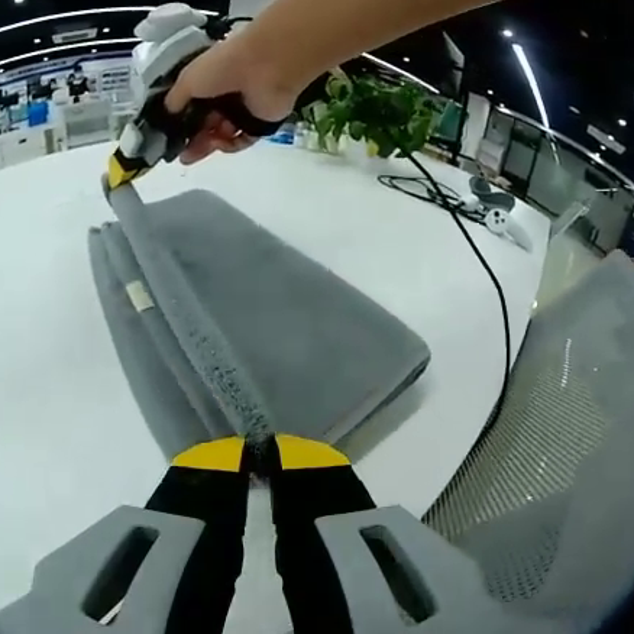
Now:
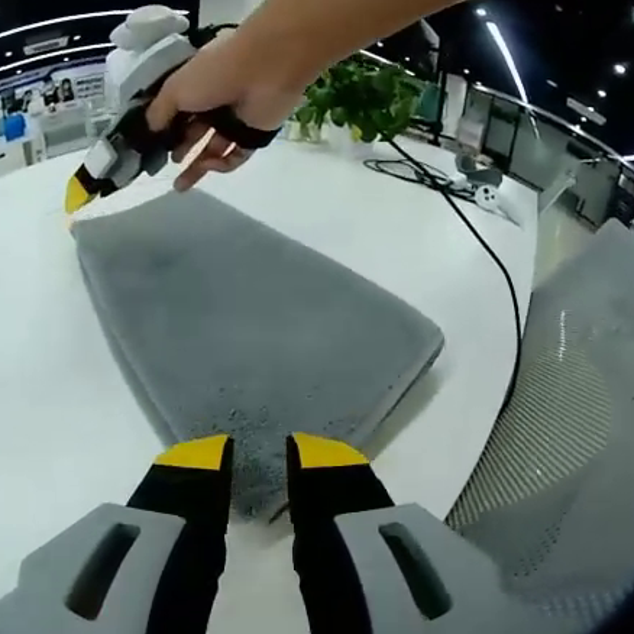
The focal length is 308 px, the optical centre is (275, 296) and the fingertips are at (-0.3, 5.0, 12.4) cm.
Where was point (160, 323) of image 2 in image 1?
[164, 319]
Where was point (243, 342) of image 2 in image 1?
[241, 343]
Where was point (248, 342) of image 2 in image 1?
[245, 343]
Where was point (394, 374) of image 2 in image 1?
[376, 383]
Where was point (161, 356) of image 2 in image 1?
[162, 350]
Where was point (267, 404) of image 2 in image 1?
[258, 402]
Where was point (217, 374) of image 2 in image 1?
[215, 371]
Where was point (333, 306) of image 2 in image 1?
[327, 315]
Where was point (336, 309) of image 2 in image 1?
[329, 318]
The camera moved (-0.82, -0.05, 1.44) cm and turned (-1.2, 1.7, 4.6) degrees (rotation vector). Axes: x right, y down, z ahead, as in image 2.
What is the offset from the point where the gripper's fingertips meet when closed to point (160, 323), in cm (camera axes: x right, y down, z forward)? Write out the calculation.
In image 1: (164, 319)
Lens distortion: small
Corrected for the turn = (164, 319) rotated by (1.2, -1.7, -4.6) degrees = (156, 322)
Shift in x = 156 − 160 = -4 px, too small to triangulate
Depth by eye ≈ 20.7 cm
Right of the camera ≈ -8.1 cm
Down from the camera ≈ 1.9 cm
From the fingertips = (right, down, depth) − fingertips = (-8.1, 1.9, 20.7) − (-0.3, 5.0, 12.4) = (-7.8, -3.1, 8.3) cm
Would closing now pinch that exact spot? no
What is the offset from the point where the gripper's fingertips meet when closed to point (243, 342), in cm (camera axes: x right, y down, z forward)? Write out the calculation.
In image 1: (241, 343)
Lens distortion: small
Corrected for the turn = (241, 343) rotated by (1.2, -1.7, -4.6) degrees = (235, 340)
Shift in x = 235 − 243 = -8 px, too small to triangulate
Depth by eye ≈ 19.3 cm
Right of the camera = (x − centre x) × depth ÷ focal length = (243 − 275) × 19.3 ÷ 308 = -2.0 cm
Down from the camera = (y − centre y) × depth ÷ focal length = (342 − 296) × 19.3 ÷ 308 = 2.9 cm
From the fingertips = (right, down, depth) − fingertips = (-2.0, 2.9, 19.3) − (-0.3, 5.0, 12.4) = (-1.7, -2.1, 6.9) cm
Would closing now pinch that exact spot? no
